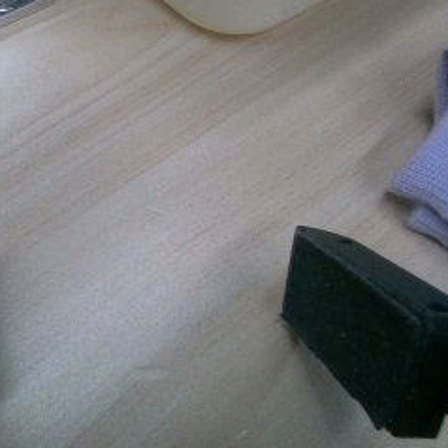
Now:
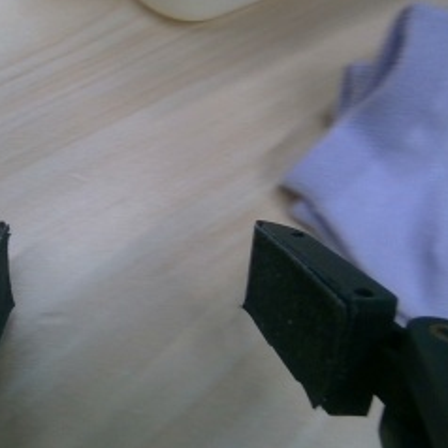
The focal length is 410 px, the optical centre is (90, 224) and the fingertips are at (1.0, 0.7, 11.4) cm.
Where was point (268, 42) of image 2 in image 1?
[336, 43]
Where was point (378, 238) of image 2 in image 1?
out of view
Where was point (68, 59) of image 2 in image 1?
[125, 89]
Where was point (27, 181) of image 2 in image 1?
[99, 220]
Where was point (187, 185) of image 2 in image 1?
[276, 205]
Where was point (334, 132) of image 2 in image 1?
[445, 124]
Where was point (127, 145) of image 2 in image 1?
[201, 170]
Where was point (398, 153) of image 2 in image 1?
out of view
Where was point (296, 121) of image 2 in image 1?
[388, 120]
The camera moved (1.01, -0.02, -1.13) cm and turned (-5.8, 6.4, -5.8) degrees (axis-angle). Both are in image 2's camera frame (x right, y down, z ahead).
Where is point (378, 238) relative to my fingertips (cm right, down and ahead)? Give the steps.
In image 1: out of view, so can't triangulate
Estimated depth ≈ 13.7 cm
Right of the camera = (x - centre x) * depth / focal length = (378 - 90) * 13.7 / 410 = 9.6 cm
Down from the camera = (y - centre y) * depth / focal length = (238 - 224) * 13.7 / 410 = 0.5 cm
Offset = (right, down, depth) - fingertips = (9.6, 0.5, 13.7) - (1.0, 0.7, 11.4) = (8.6, -0.2, 2.3) cm
If I closed now, would that point be between the fingertips? no
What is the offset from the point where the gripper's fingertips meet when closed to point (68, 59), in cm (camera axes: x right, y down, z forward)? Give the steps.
In image 1: (125, 89)
Lens distortion: small
Corrected for the turn = (125, 89) rotated by (5.8, -6.4, 5.8) degrees = (96, 44)
Parallax in x = 96 - 68 = 28 px
Pixels from centre = 96 - 90 = 6 px
Depth = (focal length * move right - pixels from centre * move ahead) / parallax = (410 * 1.01 - 6 * (-1.13)) / 28 = (414.1 - (-6.78)) / 28 = 420.88 / 28 = 15.0 cm
Right of the camera = (x - centre x) * depth / focal length = (68 - 90) * 15.0 / 410 = -0.8 cm
Down from the camera = (y - centre y) * depth / focal length = (59 - 224) * 15.0 / 410 = -6.0 cm
Offset = (right, down, depth) - fingertips = (-0.8, -6.0, 15.0) - (1.0, 0.7, 11.4) = (-1.8, -6.7, 3.6) cm
If I closed now, would that point be between the fingertips? no
